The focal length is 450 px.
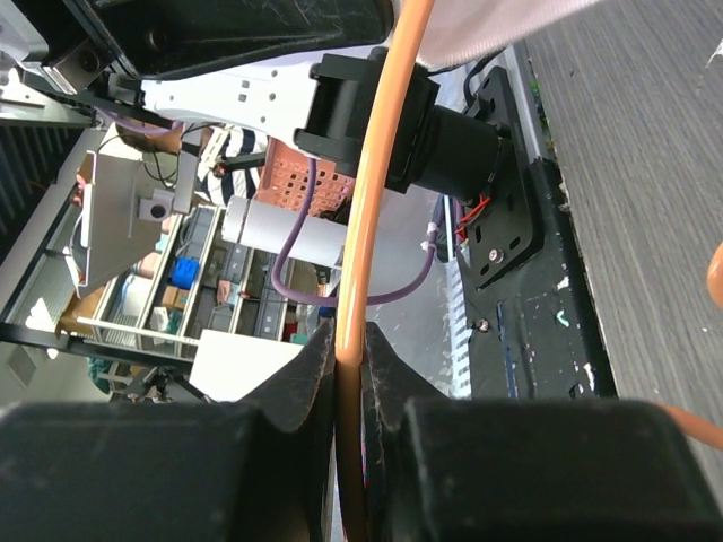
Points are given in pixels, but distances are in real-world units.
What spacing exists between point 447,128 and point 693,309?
0.196m

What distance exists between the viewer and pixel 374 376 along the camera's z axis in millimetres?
95

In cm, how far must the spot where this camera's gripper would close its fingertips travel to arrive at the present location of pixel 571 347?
15.2

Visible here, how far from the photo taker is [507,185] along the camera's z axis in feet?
1.051

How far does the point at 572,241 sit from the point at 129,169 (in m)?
0.658

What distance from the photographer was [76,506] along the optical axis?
3.0 centimetres

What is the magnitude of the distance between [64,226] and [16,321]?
95.1 cm

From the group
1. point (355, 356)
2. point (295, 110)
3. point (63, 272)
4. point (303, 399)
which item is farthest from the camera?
point (63, 272)

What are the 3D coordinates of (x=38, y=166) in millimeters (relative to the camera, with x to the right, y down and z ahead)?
(-2879, -997, 3991)

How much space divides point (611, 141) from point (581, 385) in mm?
138

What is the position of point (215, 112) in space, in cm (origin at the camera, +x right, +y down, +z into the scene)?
(-11.2, -13.1, 35.4)

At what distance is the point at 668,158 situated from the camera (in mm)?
212

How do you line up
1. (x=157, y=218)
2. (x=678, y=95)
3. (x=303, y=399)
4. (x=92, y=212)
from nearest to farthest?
1. (x=303, y=399)
2. (x=678, y=95)
3. (x=92, y=212)
4. (x=157, y=218)

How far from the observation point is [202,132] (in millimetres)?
701

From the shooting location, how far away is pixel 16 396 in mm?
4087

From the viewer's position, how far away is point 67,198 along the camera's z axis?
422.8 centimetres

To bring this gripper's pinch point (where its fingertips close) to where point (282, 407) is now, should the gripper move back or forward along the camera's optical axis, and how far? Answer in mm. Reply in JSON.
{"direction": "back", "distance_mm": 72}

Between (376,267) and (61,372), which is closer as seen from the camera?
(376,267)

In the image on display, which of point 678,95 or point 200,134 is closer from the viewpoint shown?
point 678,95

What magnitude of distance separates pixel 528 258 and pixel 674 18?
0.483 ft

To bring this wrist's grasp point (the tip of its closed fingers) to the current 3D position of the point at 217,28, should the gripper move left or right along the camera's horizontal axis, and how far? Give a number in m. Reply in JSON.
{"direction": "left", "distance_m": 0.037}

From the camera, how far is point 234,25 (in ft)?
0.406

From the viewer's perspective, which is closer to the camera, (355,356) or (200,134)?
(355,356)

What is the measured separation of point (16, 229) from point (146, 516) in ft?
16.369

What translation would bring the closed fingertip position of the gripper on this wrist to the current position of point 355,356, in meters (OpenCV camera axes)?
(0.002, 0.002, -0.038)

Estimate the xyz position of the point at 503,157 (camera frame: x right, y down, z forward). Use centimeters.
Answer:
(11.1, -8.9, 33.2)

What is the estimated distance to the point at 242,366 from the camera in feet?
11.713
